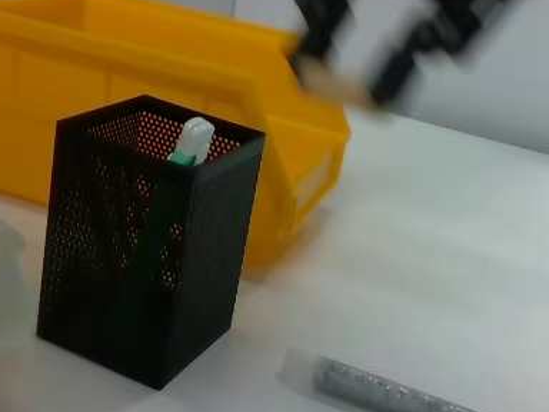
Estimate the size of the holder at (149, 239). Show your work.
Actual size ≈ 13.3 cm
Opposite edges: (116, 372), (167, 102)
Apparent size = √((167 - 116)² + (372 - 102)²) = 275 px
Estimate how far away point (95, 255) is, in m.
0.390
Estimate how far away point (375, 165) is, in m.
0.739
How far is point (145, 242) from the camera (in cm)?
37.7
